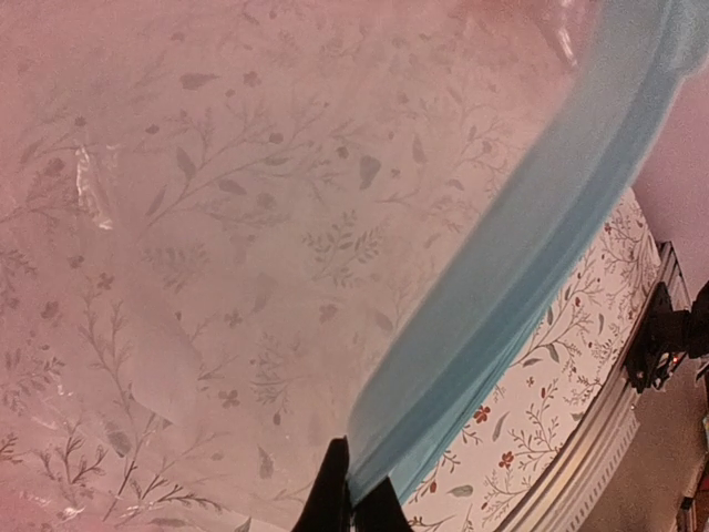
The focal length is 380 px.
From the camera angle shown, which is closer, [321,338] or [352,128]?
[321,338]

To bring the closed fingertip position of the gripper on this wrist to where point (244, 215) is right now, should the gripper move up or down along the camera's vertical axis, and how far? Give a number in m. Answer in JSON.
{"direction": "up", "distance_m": 0.084}

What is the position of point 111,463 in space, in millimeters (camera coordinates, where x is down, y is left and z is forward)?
(135, 160, 192)

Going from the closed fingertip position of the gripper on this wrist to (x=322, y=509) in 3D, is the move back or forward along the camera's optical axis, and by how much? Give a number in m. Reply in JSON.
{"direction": "back", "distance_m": 0.032}

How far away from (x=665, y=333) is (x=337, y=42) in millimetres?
568

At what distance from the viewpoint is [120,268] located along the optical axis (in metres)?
0.221

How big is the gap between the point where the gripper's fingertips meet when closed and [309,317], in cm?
17.3

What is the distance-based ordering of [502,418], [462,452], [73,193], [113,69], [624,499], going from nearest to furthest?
[73,193], [113,69], [462,452], [502,418], [624,499]

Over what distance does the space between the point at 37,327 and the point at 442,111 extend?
0.395m

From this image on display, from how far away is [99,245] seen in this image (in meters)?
0.217

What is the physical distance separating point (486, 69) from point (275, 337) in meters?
0.388

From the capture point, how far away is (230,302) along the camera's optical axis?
0.246 meters

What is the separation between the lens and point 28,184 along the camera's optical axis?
20.1 cm

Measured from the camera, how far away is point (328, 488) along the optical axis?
0.068 m

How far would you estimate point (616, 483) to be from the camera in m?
0.368

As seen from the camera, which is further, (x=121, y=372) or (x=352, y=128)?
(x=352, y=128)

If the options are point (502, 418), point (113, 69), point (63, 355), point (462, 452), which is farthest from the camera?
point (502, 418)

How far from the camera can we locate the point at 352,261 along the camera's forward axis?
0.285 m

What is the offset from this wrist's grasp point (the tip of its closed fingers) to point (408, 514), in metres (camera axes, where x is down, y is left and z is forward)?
(0.157, -0.047, 0.167)

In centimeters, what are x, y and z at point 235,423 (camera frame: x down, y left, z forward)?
(10.9, 7.8, 23.0)

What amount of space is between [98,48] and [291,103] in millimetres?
181

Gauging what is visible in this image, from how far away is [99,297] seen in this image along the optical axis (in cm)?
21.2

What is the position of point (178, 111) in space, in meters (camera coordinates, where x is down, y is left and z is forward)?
(-0.115, 0.132, 0.254)

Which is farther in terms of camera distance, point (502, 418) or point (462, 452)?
point (502, 418)

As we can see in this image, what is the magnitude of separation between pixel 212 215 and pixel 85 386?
0.485ft

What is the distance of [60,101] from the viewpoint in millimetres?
217

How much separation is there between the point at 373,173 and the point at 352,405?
18.4cm
